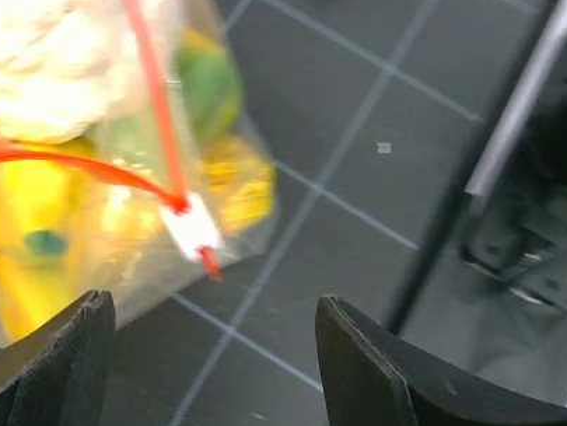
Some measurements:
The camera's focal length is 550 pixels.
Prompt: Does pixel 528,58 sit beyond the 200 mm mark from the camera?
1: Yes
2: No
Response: 1

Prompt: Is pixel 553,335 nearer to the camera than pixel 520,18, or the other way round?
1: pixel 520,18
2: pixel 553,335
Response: 2

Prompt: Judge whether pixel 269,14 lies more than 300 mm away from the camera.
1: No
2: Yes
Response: 2

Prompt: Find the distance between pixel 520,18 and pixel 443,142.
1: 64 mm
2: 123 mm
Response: 2

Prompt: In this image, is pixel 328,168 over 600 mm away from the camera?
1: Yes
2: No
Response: 2

